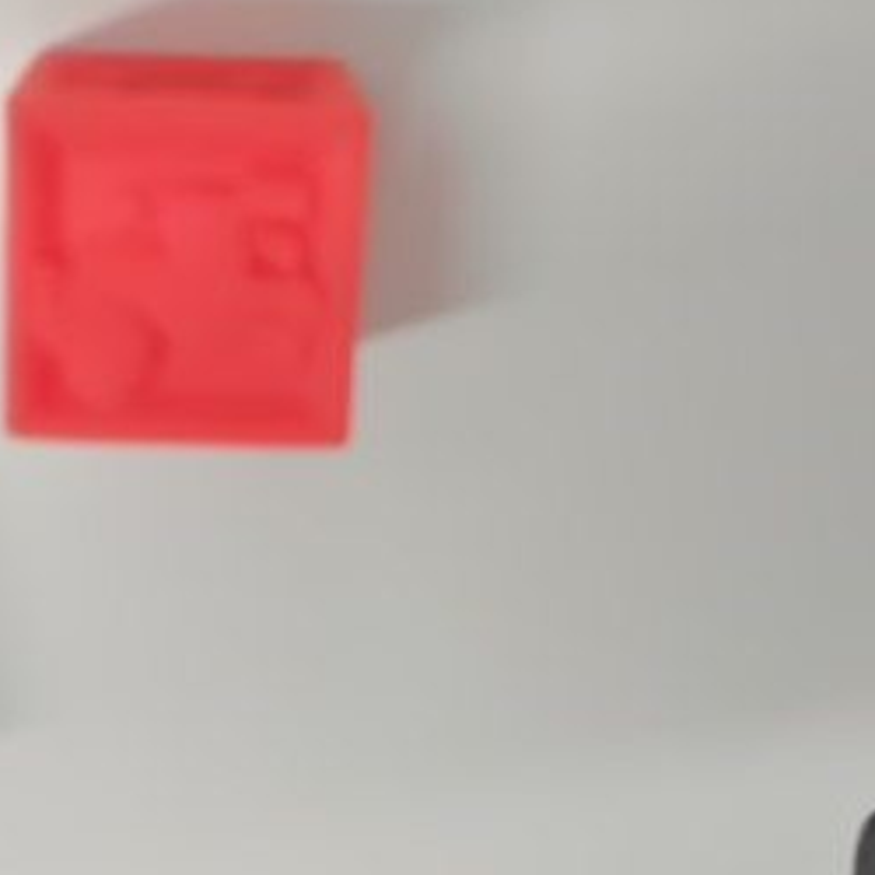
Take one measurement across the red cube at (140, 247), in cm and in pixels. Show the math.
Actual size ~ 5.2 cm
Opposite edges: (11, 243), (357, 254)
Size in pixels = sqrt((357 - 11)**2 + (254 - 243)**2) = 346 px
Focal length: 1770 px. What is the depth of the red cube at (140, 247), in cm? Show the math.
Distance = focal length * actual size / size in pixels = 1770 * 5.2 / 346 = 26.6 cm
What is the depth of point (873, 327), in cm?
32.1
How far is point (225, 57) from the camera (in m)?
0.31
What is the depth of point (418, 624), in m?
0.34
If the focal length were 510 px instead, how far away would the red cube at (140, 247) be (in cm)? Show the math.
Distance = focal length * actual size / size in pixels = 510 * 5.2 / 346 = 7.7 cm
